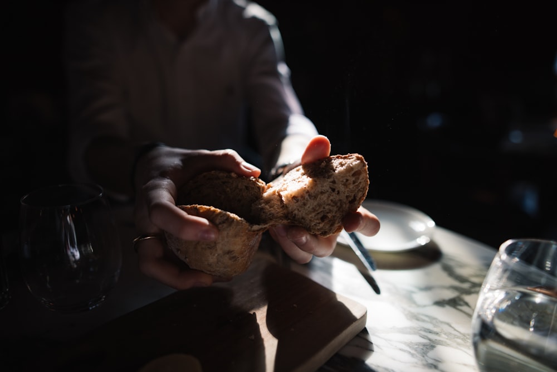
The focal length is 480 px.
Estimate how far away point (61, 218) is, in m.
0.406
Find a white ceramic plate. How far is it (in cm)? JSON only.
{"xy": [397, 227], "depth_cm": 58.3}
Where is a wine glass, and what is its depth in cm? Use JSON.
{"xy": [68, 246], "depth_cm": 42.0}
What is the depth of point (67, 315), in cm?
43.0
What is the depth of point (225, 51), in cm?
76.9
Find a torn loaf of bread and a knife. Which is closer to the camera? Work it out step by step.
Torn loaf of bread: at (267, 209), depth: about 41.5 cm
Knife: at (362, 258), depth: about 50.5 cm
Depths: 41.5 < 50.5
Closer: torn loaf of bread
